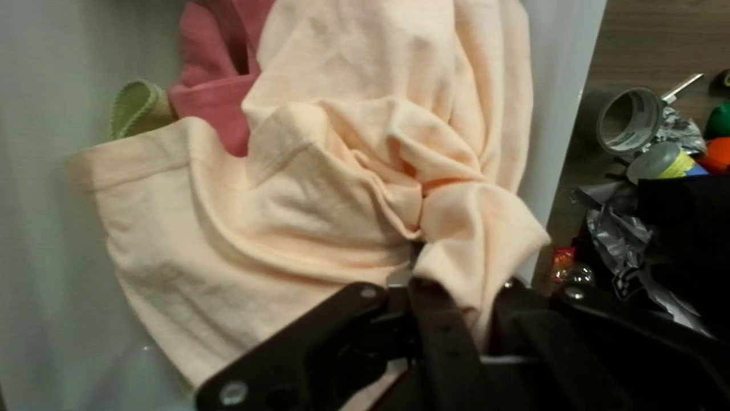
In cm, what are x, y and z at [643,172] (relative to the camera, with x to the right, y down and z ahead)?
(36.9, -4.8, 55.9)

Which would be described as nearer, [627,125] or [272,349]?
[272,349]

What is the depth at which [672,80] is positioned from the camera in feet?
1.83

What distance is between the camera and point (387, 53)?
0.16 m

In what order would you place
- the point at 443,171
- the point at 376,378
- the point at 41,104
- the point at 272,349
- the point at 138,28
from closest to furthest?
the point at 272,349
the point at 376,378
the point at 443,171
the point at 41,104
the point at 138,28

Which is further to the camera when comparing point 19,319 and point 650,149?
point 650,149

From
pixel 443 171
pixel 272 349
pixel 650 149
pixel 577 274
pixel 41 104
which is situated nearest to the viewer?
pixel 272 349

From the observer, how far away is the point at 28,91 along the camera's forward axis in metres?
0.20

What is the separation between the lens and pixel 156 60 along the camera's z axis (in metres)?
0.25

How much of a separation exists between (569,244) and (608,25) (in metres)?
0.30

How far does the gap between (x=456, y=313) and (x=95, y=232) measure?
0.24 m

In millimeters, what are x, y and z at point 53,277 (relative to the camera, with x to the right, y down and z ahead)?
(-167, 37, 224)

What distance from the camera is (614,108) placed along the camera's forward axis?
1.797ft

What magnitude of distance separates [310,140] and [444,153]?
49mm

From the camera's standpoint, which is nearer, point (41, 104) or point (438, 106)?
point (438, 106)

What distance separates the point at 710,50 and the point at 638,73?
9.6 centimetres

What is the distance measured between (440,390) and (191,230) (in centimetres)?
12.4

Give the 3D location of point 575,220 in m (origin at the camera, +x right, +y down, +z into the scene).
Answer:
(0.307, 0.019, 0.619)

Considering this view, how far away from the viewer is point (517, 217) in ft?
0.46

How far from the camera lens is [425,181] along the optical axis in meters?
0.15

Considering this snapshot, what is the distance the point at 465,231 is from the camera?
135 mm

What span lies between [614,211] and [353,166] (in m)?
0.57

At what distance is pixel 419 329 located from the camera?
0.10m
